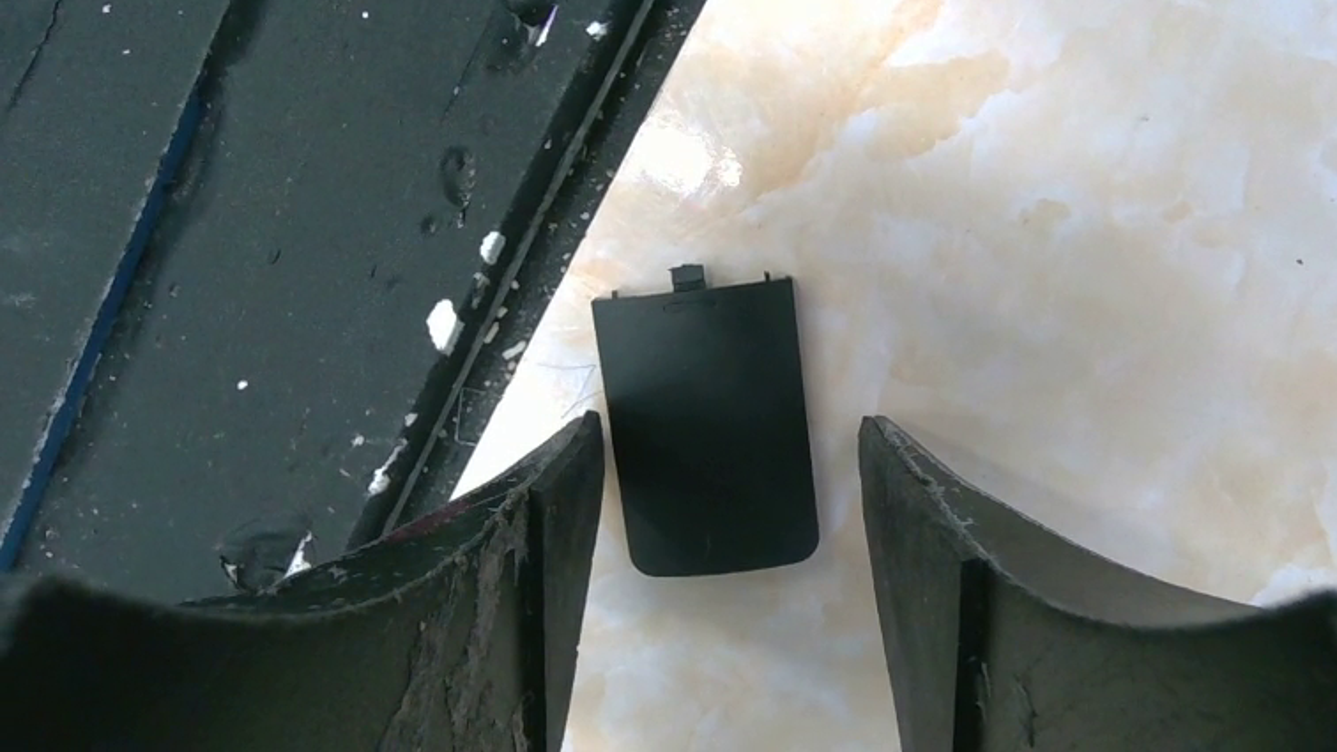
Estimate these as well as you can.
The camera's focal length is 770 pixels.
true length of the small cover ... 0.062m.
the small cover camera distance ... 0.149m.
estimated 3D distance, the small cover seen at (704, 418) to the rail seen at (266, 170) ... 0.095m.
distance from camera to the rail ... 0.143m.
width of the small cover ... 0.038m.
